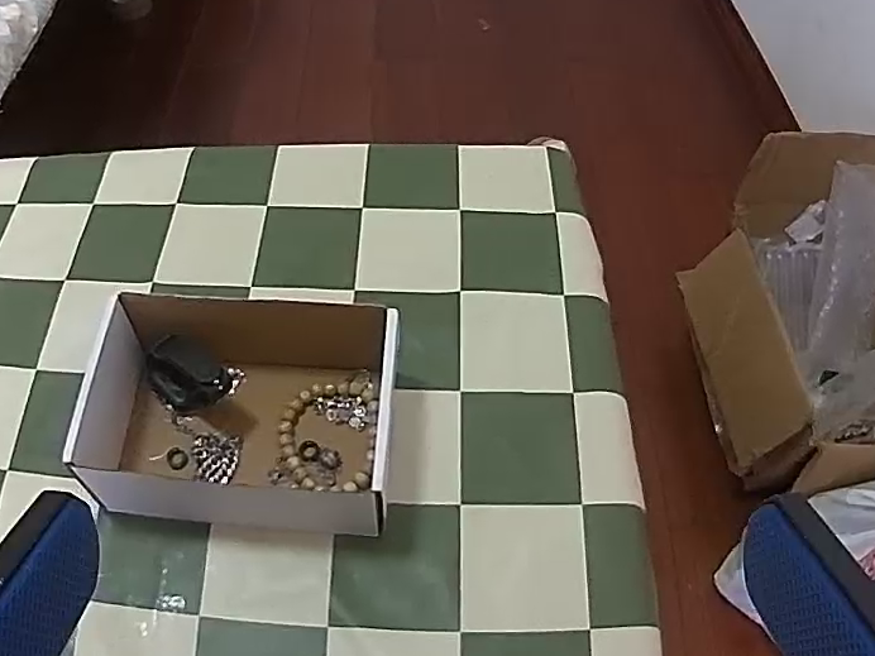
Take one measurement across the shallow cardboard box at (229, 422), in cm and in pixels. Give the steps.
Physical span ≈ 13.8 cm
Edge pixels: (222, 524), (238, 299)
Span in pixels = sqrt((238 - 222)^2 + (524 - 299)^2) = 226 px
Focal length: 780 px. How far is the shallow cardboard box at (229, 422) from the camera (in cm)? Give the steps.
Distance = focal length * physical span / span in pixels = 780 * 13.8 / 226 = 47.6 cm
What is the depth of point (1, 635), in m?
0.076
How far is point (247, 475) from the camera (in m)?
0.469
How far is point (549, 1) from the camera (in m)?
1.593
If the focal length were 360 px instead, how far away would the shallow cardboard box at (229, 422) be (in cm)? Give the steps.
Distance = focal length * physical span / span in pixels = 360 * 13.8 / 226 = 22.0 cm
